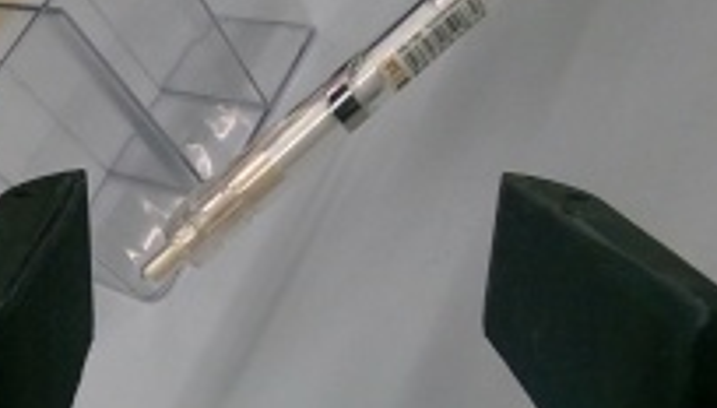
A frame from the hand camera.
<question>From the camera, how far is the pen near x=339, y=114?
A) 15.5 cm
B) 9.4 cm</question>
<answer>A</answer>
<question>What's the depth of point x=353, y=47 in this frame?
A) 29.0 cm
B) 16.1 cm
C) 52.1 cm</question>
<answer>A</answer>
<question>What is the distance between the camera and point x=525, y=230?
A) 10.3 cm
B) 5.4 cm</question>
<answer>A</answer>
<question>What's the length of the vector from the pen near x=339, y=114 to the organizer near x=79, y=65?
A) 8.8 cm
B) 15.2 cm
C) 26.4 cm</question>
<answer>A</answer>
